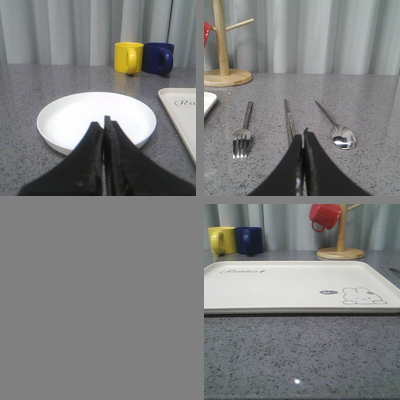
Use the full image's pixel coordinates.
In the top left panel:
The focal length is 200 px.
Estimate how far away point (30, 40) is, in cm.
68.1
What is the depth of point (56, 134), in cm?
29.9
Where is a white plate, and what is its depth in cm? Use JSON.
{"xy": [94, 116], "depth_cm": 35.6}
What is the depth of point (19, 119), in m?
0.344
